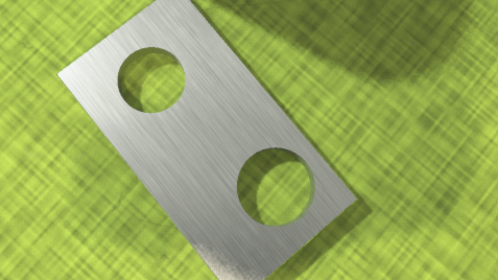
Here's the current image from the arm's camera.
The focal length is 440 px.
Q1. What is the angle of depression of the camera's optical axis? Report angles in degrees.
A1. 82

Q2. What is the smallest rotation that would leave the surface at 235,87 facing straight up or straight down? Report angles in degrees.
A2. 0

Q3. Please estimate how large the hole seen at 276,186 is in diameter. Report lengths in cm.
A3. 3

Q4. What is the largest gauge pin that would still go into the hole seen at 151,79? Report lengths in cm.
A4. 3

